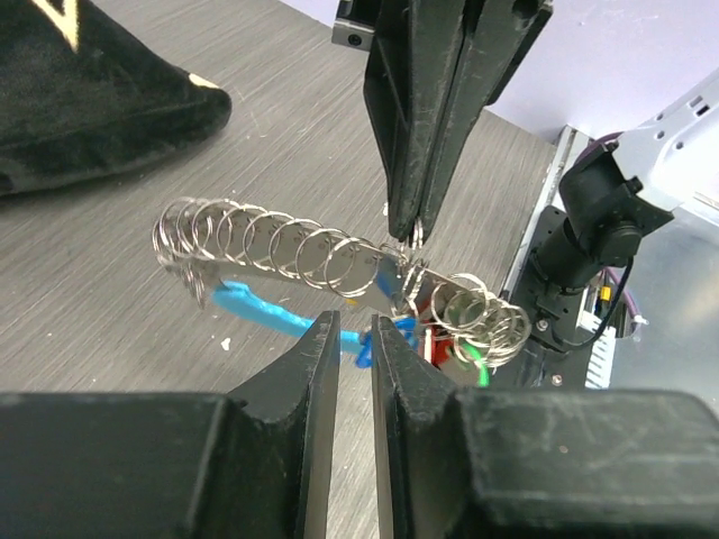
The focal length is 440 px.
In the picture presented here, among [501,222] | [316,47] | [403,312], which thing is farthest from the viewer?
[316,47]

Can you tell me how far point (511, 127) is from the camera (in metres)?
0.650

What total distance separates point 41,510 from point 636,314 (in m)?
0.559

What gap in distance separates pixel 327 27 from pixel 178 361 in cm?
57.3

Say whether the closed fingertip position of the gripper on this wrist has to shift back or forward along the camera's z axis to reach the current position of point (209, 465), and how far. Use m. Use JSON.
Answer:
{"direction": "back", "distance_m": 0.115}

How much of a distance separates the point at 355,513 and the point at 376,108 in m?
0.277

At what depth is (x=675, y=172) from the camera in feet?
1.108

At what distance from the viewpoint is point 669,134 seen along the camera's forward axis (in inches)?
13.14

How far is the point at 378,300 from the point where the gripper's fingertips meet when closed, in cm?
2.4

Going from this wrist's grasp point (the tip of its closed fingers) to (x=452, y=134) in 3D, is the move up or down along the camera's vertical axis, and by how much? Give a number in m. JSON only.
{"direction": "up", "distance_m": 0.063}

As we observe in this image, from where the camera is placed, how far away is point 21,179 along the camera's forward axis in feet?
1.164

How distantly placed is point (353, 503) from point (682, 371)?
1.240ft

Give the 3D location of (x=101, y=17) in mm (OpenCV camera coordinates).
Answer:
(-211, -208, 356)

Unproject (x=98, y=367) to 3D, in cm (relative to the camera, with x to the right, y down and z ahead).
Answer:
(-19.8, 7.3, 33.0)

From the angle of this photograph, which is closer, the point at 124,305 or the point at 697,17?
the point at 124,305

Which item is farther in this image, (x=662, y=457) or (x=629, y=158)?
(x=629, y=158)

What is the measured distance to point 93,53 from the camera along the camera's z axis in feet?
1.116

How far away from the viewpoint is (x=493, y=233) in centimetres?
51.2

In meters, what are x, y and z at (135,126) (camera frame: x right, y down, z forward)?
(-0.201, -0.130, 0.391)

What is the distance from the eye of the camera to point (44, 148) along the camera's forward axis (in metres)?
0.353

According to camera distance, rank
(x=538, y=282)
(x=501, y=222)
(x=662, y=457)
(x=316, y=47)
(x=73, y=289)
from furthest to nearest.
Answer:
(x=316, y=47) → (x=501, y=222) → (x=538, y=282) → (x=73, y=289) → (x=662, y=457)

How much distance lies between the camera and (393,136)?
177 millimetres

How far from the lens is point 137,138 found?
0.395 m

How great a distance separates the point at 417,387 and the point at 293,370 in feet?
0.088

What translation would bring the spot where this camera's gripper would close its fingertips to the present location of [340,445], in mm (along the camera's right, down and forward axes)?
(-12, 118, 190)

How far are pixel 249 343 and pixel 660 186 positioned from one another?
0.354 m

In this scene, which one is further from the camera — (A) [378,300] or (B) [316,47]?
(B) [316,47]
